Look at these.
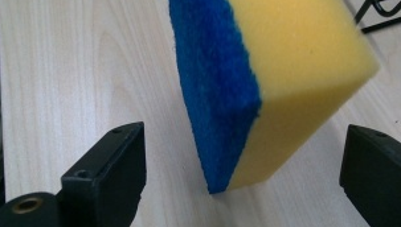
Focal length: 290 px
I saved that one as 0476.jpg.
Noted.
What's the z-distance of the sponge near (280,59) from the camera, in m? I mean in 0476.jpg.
Roughly 0.057 m

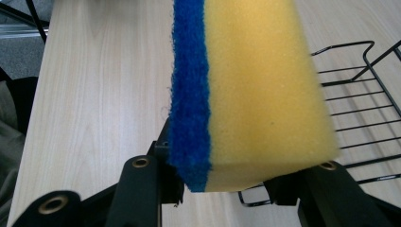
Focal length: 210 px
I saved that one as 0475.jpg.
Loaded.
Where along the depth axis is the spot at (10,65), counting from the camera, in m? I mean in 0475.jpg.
Roughly 1.124 m

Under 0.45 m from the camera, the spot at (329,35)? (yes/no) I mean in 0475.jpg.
Yes

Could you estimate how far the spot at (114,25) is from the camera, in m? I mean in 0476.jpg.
Roughly 0.201 m

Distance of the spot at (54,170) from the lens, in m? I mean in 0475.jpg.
Roughly 0.222 m

